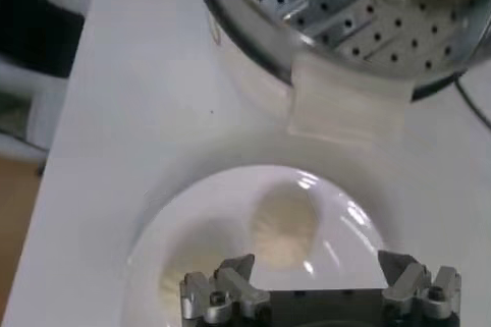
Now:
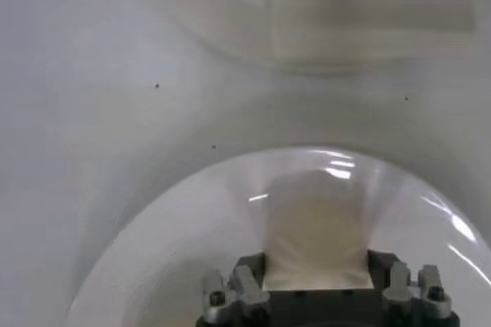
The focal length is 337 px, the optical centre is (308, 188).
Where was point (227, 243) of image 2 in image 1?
[235, 216]
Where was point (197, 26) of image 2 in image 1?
[243, 83]
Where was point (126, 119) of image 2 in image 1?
[189, 129]
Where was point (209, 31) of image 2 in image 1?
[250, 87]
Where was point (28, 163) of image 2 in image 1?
[126, 143]
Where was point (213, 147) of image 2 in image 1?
[238, 157]
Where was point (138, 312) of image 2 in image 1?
[175, 244]
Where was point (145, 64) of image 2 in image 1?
[207, 99]
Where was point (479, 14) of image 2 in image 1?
[415, 109]
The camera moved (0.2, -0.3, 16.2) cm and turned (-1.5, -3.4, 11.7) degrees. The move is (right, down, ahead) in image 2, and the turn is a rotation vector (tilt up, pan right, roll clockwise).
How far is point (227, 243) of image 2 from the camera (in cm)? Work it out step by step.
Match in image 1: (235, 216)
Lens distortion: small
Corrected for the turn = (235, 216) rotated by (1.5, 3.4, -11.7) degrees = (262, 219)
Shift in x = 262 − 227 = 35 px
Pixels from centre = 262 − 308 = -46 px
Depth = (focal length × move right − pixels from centre × move ahead) / shift = (337 × 0.2 − (-46) × 16.2) / 35 = (67.4 − (-745.2)) / 35 = 812.6 / 35 = 23.2 cm
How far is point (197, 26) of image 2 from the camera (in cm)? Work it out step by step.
Match in image 1: (243, 83)
Lens distortion: small
Corrected for the turn = (243, 83) rotated by (1.5, 3.4, -11.7) degrees = (242, 88)
Shift in y = 88 − 26 = 62 px
Pixels from centre = 88 − 188 = -100 px
Depth = (focal length × move down − pixels from centre × move ahead) / shift = (337 × (-0.3) − (-100) × 16.2) / 62 = (-101.1 − (-1620)) / 62 = 1518.9 / 62 = 24.5 cm
